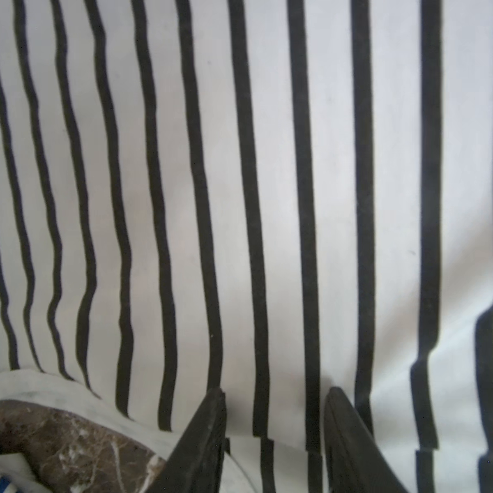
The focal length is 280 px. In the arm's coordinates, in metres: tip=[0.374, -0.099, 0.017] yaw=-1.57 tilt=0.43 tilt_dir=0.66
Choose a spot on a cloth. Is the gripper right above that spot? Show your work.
Cloth: pixel (287, 199)
Spot straight below the gripper: (278, 392)
Gap right in the picture ≈ 0.003 m
Gap up in the picture ≈ 0.065 m
Picture right, in the arm's axes = (cos(yaw), sin(yaw)) = (cos(-1.57), sin(-1.57)) = (0.001, -1.000)
Picture up, in the arm's axes = (-sin(yaw), cos(yaw)) = (1.000, 0.001)
Move = gap right · picture right + gap up · picture up = 0.003 · (0.001, -1.000) + 0.065 · (1.000, 0.001) = (0.065, -0.003) m
Goal = tip + move = (0.374, -0.099) + (0.065, -0.003) = (0.439, -0.102) m
Distance to move = √(0.065² + (-0.003)²) = 0.065 m
Lined up (within 0.02 m)? 0.065 ≥ 0.02, so no
